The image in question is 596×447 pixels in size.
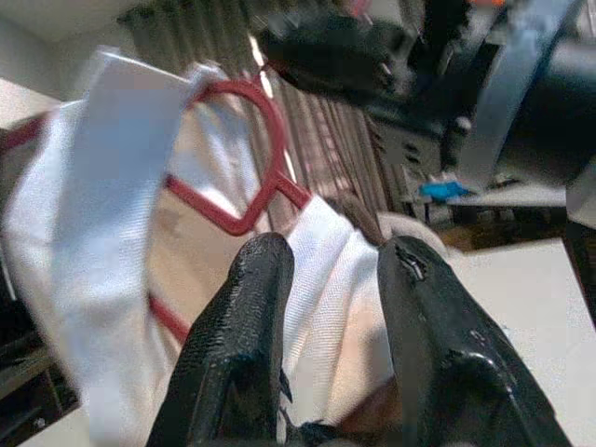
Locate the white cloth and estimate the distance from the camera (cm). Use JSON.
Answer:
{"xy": [326, 290], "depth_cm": 11.4}

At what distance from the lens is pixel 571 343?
1.328ft

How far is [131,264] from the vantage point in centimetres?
13.6

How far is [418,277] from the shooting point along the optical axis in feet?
0.241

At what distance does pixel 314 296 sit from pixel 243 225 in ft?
0.151

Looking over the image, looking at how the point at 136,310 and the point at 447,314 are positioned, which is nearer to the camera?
the point at 447,314

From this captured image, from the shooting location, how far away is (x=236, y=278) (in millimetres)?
73

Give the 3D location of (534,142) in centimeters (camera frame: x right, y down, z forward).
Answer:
(6.9, -2.3, 11.1)

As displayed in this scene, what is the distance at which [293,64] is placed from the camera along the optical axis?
16.1 cm

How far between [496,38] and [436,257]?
7.1 cm

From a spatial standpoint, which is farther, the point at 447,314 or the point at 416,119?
the point at 416,119

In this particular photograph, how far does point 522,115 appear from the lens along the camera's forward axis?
10.9 centimetres

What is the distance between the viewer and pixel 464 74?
0.377 feet

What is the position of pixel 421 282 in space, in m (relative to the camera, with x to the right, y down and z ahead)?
(0.023, 0.012, 0.072)

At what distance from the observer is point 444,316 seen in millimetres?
64

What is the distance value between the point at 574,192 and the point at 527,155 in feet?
0.059
